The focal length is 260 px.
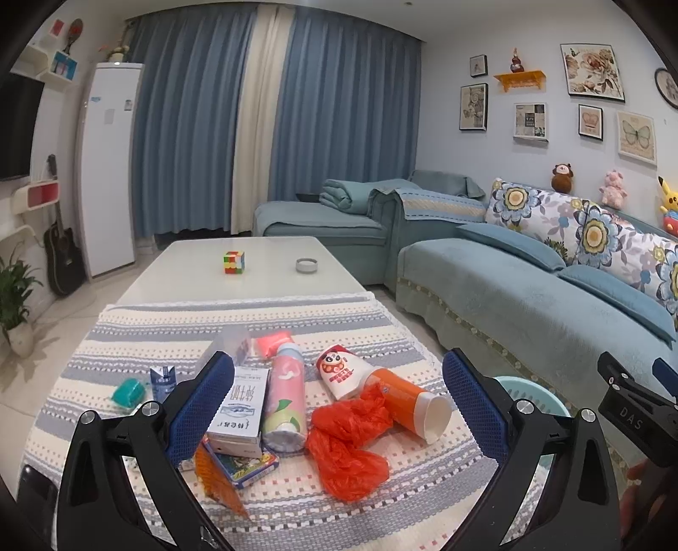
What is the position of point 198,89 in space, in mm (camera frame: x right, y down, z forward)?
(-1309, -1781, 1676)

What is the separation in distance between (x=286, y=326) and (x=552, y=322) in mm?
762

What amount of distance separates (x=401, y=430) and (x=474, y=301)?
76.8 cm

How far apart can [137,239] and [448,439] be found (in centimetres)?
265.2

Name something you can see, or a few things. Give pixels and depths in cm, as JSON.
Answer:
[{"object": "small round dish", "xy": [306, 265], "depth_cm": 79.4}, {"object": "teal wrapper", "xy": [129, 392], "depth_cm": 24.4}, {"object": "white carton", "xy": [240, 411], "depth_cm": 24.3}, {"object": "pink bottle", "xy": [286, 399], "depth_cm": 27.3}, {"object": "orange-and-white paper cup", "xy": [386, 388], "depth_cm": 28.6}, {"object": "small blue carton", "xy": [163, 379], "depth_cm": 25.6}]

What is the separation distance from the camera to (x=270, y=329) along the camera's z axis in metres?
0.49

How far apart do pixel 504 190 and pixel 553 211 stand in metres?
0.38

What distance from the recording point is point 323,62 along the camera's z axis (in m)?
1.84

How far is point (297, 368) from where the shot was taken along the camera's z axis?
33.5 centimetres

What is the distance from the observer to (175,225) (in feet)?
6.84

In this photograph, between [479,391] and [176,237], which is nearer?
[479,391]

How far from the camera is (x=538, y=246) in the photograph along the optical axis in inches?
39.35

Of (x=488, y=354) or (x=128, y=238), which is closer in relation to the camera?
(x=488, y=354)

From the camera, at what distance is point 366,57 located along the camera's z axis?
189.2cm

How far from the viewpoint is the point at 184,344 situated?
0.40 meters

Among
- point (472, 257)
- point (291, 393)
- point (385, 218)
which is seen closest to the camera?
point (291, 393)

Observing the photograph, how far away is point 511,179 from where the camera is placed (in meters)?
1.49

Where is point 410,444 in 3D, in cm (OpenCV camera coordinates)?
(8.8, 20.3, 26.8)
